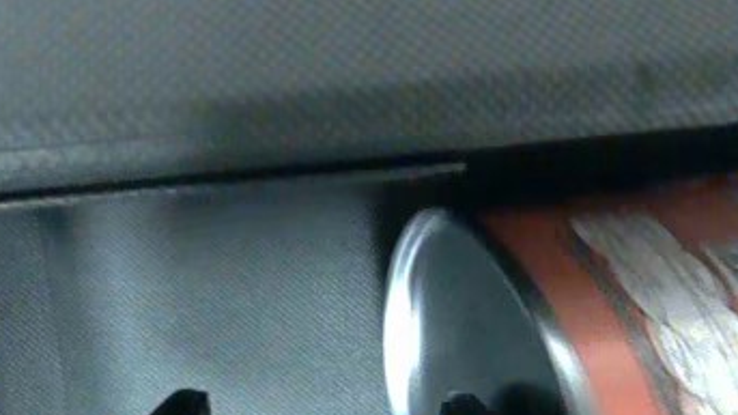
Which of the spot at (50, 213) and the spot at (502, 115) is at the greater distance from the camera?

The spot at (50, 213) is the more distant one.

Tell me how far into the scene the spot at (250, 381) sits, measured from the camera. Use millimetres.

Depth: 138 mm.

what depth is the spot at (186, 239) at
Use millimetres.

I'd estimate 132 mm.

Depth check: which is nearer the camera, the spot at (52, 63) or the spot at (239, 392)?

Pretty sure it's the spot at (52, 63).

Give me the range from the camera to the spot at (700, 276). Use millimetres.

That's 75 mm.

